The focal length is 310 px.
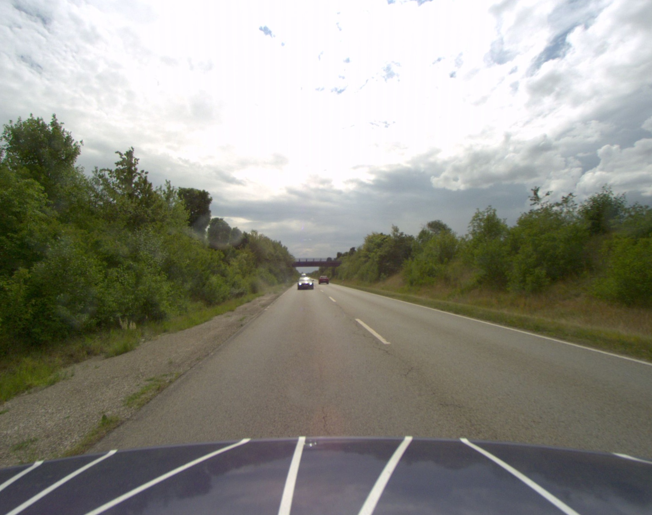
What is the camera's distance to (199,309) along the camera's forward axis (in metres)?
15.6

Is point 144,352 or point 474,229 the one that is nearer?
point 144,352

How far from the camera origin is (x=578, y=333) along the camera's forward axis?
853 centimetres

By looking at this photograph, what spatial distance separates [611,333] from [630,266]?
229 cm

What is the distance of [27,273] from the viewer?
746 centimetres

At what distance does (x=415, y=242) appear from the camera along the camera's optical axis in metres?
42.1

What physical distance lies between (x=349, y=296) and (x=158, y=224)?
44.4ft

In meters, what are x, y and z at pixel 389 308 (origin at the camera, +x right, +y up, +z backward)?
(2.93, -2.46, -15.12)

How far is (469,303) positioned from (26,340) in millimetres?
17069

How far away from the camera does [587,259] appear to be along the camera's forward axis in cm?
1502

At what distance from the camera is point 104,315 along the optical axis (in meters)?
8.72

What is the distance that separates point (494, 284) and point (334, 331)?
12.3 meters

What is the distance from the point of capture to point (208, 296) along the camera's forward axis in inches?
696

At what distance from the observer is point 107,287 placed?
30.4 feet

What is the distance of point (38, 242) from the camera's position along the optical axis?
732 cm

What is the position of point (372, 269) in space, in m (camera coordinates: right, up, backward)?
(6.62, -1.94, -47.78)

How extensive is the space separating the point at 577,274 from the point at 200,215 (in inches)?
1085

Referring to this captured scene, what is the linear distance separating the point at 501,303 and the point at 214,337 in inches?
502

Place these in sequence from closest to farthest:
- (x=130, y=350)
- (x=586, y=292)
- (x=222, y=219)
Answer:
(x=130, y=350) < (x=586, y=292) < (x=222, y=219)

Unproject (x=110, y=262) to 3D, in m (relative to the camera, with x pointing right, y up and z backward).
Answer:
(-7.94, -0.18, -10.96)

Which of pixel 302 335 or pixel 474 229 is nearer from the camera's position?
pixel 302 335

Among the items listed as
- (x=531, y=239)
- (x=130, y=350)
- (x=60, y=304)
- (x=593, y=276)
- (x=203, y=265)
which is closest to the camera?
(x=60, y=304)

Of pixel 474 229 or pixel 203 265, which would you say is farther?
pixel 474 229
